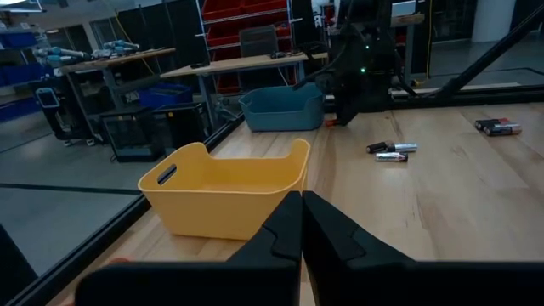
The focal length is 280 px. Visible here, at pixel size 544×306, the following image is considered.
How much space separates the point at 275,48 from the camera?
331.8 centimetres

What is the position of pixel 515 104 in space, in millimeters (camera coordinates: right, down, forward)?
(539, -115, 606)

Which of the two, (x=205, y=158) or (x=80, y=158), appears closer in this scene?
(x=205, y=158)

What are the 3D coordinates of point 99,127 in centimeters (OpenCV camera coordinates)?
(-220.1, -36.0, 343.6)

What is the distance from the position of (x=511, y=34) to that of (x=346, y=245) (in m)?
0.763

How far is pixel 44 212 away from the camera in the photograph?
2.105m

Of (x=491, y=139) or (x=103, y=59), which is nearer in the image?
(x=491, y=139)

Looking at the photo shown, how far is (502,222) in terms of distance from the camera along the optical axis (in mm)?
303

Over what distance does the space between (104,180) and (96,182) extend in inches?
2.54

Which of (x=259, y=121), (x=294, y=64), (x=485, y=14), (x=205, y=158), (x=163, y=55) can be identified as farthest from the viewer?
(x=485, y=14)

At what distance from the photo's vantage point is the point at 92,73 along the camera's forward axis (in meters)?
3.444

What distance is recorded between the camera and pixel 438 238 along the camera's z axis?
0.297 meters

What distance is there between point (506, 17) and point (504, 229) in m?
5.586

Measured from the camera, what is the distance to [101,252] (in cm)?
35.2

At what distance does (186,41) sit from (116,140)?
1.810m

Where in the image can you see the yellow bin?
[226,191]

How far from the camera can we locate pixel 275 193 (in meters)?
0.280

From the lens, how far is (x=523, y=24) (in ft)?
1.860
